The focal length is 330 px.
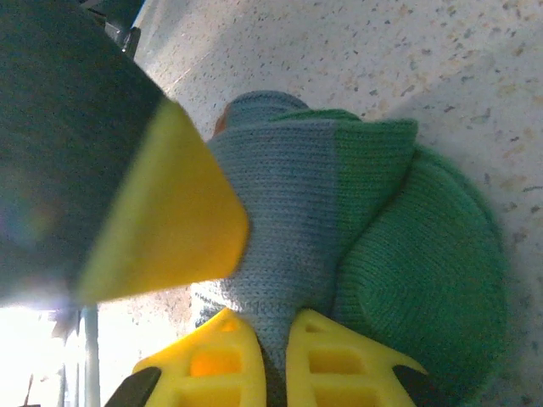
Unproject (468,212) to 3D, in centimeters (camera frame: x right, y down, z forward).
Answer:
(4.8, 0.1, 8.1)

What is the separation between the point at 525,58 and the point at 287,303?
0.295ft

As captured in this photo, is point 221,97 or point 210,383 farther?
point 221,97

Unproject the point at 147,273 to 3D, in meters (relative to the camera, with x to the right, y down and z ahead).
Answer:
(-0.021, 0.011, 0.055)

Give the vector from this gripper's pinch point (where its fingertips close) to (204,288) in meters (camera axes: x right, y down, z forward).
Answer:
(-0.021, -0.011, 0.002)

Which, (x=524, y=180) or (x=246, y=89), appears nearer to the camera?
(x=524, y=180)

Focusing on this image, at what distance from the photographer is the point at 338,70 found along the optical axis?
0.138m

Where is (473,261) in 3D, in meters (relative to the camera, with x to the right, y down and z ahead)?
(0.048, 0.013, 0.078)

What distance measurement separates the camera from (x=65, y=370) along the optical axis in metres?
0.273

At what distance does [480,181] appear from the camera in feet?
0.286

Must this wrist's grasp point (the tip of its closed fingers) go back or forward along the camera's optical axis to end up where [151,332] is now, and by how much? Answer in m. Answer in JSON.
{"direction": "forward", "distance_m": 0.096}

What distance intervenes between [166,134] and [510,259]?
8.1cm

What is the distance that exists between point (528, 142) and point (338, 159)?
0.047 m

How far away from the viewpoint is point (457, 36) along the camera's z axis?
0.103 m

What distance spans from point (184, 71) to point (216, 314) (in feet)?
0.757

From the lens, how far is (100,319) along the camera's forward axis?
24.9 centimetres

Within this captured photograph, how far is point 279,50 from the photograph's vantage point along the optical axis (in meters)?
0.174

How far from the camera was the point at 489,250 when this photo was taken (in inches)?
3.01

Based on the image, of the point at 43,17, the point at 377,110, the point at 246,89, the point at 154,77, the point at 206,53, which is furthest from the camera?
the point at 154,77

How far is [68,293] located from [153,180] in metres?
0.021

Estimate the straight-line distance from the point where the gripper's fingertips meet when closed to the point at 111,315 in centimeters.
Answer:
19.0

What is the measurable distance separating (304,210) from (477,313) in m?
0.047

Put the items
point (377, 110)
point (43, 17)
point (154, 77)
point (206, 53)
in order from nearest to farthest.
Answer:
point (43, 17) → point (377, 110) → point (206, 53) → point (154, 77)

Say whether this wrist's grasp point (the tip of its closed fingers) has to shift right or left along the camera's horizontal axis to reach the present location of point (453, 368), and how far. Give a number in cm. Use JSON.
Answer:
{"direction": "right", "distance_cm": 4.1}

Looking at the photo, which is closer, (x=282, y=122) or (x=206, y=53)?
(x=282, y=122)

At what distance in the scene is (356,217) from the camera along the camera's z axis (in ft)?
0.301

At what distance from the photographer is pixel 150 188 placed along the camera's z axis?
5.3 cm
